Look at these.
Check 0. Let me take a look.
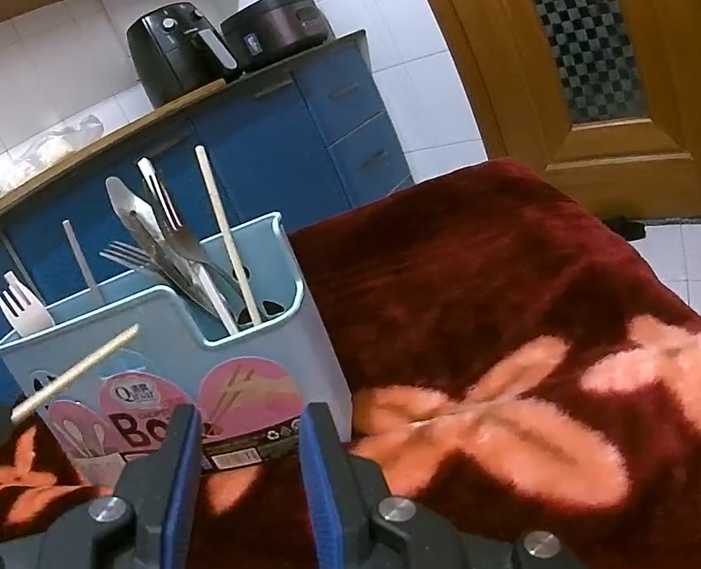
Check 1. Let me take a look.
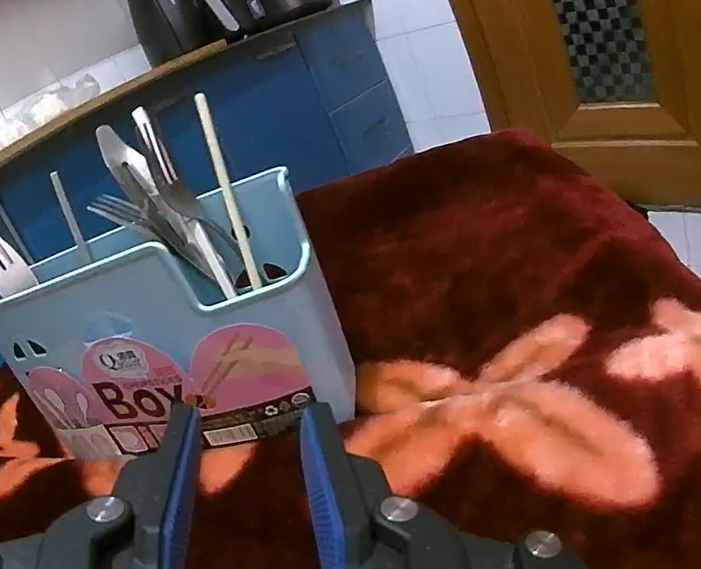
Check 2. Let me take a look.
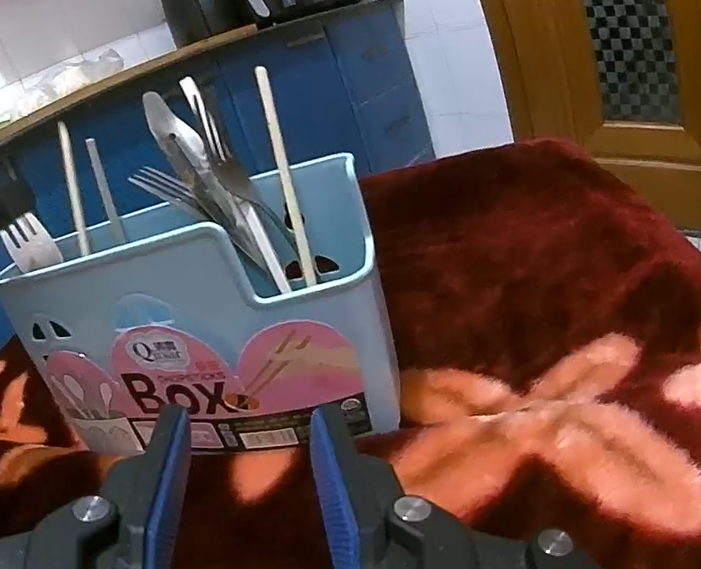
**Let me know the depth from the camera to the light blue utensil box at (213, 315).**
Somewhere near 186 millimeters.

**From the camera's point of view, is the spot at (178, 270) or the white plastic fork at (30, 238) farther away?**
Probably the white plastic fork at (30, 238).

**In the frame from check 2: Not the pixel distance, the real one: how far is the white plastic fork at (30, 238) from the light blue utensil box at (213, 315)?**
I get 136 millimeters.

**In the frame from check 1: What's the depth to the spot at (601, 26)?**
Approximately 1078 millimeters.

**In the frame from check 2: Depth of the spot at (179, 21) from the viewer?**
Estimated at 1098 millimeters.

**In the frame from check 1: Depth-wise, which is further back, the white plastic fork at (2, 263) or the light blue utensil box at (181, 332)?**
The white plastic fork is more distant.

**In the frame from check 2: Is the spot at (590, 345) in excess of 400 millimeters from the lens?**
Nope

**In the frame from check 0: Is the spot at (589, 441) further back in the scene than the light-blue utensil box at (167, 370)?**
Nope

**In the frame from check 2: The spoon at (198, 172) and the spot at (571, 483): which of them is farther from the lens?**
It's the spoon at (198, 172).

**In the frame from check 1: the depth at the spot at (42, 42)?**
Approximately 1037 millimeters.

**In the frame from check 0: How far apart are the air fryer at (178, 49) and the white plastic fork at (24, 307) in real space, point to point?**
About 1094 millimeters, straight-line.

